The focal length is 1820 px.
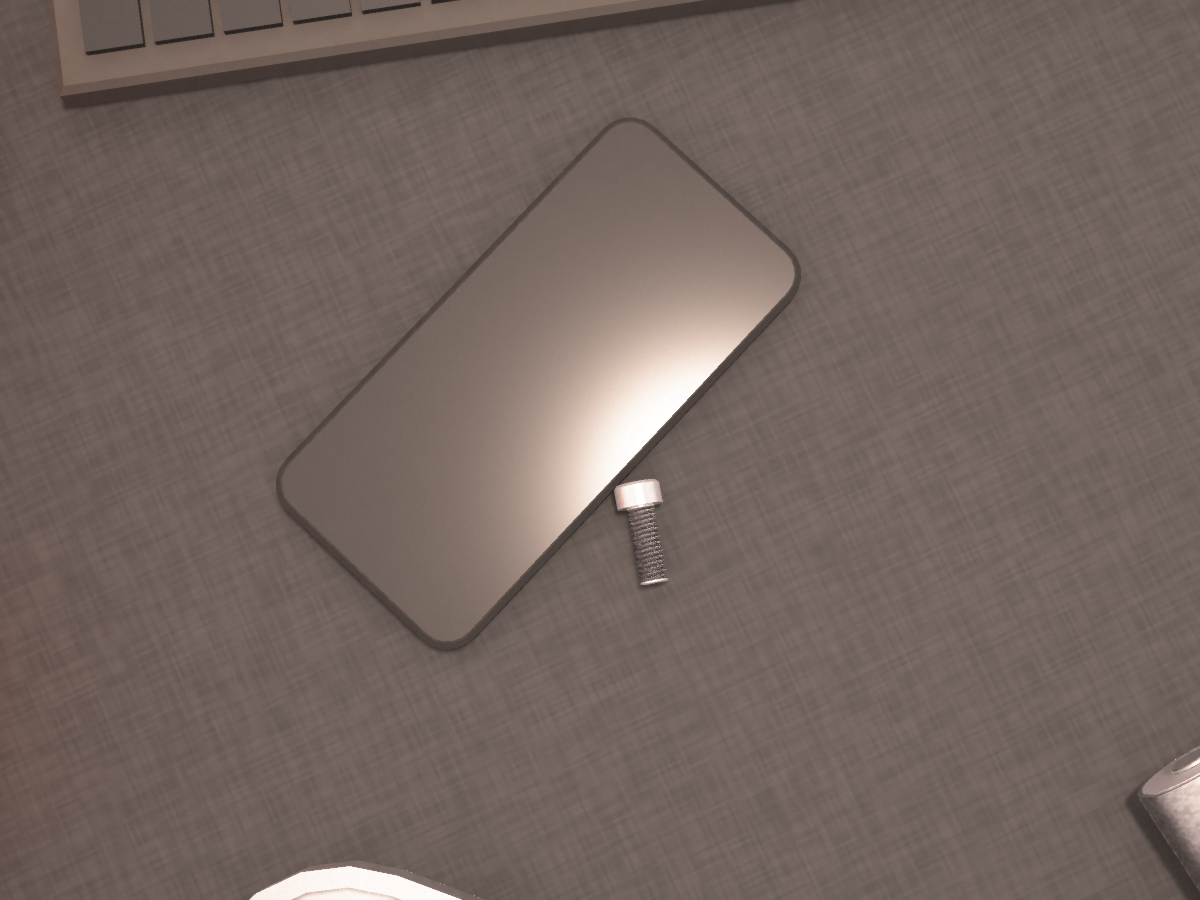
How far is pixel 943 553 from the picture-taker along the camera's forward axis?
1.622 feet

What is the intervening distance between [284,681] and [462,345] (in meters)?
0.103

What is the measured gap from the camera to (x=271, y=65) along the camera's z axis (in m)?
0.500

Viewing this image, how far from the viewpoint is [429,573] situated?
19.14 inches

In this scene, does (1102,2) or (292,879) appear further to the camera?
(1102,2)

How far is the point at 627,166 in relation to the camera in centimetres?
49.9

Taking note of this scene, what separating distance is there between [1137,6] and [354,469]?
25.4 cm

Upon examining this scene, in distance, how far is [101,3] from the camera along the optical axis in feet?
1.628

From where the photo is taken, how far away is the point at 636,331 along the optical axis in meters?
0.494

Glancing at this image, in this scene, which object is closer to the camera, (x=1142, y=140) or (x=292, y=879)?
(x=292, y=879)

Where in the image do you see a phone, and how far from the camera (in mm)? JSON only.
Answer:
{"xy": [538, 382], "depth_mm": 492}

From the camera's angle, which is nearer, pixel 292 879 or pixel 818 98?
pixel 292 879

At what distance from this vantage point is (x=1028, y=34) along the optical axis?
0.512 metres

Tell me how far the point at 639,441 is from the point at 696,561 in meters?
0.036

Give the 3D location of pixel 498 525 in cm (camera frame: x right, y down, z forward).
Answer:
(-2.7, 2.0, 48.8)

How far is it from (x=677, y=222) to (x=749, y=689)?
12.8cm

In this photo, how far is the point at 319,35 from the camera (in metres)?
0.498

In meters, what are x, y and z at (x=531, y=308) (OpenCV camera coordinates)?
(-0.019, -0.038, 0.495)
